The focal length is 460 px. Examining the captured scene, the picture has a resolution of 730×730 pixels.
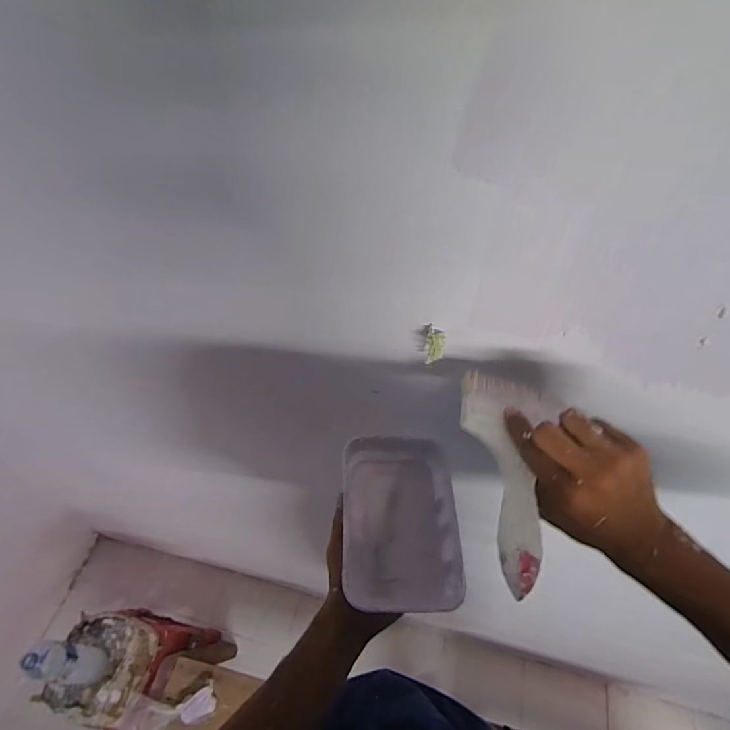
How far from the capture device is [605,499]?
12.07 inches

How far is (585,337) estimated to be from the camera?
0.378 metres

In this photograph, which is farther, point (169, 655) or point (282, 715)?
point (169, 655)

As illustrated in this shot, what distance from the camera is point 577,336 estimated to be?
380 mm

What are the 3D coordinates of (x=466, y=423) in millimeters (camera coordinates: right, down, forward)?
(82, 47, 368)

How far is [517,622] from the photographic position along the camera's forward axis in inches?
64.42

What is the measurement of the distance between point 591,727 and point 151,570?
5.413 feet

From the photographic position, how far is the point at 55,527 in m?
1.424

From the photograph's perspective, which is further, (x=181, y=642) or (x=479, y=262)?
(x=181, y=642)

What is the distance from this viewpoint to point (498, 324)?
0.390 meters

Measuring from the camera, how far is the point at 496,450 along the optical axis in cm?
35.3

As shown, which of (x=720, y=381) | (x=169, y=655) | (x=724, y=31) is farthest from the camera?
(x=169, y=655)

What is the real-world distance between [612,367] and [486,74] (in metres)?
0.260

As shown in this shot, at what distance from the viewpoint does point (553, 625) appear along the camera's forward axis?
5.431 feet

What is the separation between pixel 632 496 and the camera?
0.313m

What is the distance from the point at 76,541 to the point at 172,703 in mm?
700

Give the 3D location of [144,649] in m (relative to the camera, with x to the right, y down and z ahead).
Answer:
(-0.591, 0.762, 1.221)

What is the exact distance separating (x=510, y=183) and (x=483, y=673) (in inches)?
71.93

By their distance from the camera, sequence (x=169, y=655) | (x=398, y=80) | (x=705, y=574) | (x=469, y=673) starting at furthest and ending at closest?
(x=469, y=673), (x=169, y=655), (x=705, y=574), (x=398, y=80)

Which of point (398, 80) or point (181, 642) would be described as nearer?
point (398, 80)

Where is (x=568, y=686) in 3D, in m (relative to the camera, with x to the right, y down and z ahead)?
(0.724, 1.140, 1.617)

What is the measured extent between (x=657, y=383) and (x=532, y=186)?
0.222 metres

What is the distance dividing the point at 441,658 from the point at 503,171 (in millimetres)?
1785
